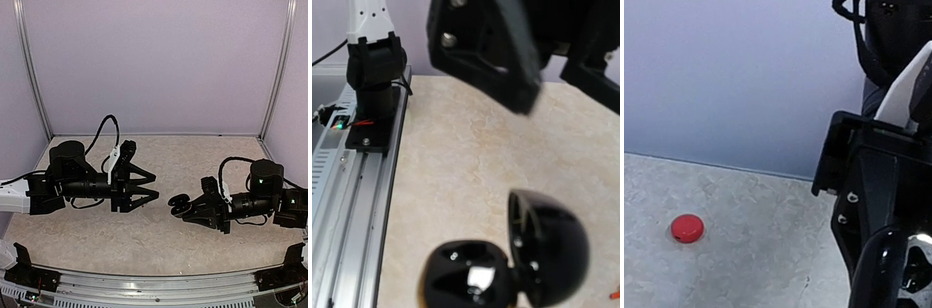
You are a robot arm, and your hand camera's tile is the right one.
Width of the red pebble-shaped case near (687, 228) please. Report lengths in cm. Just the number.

5.1

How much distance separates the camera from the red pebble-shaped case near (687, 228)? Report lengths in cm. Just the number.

51.9

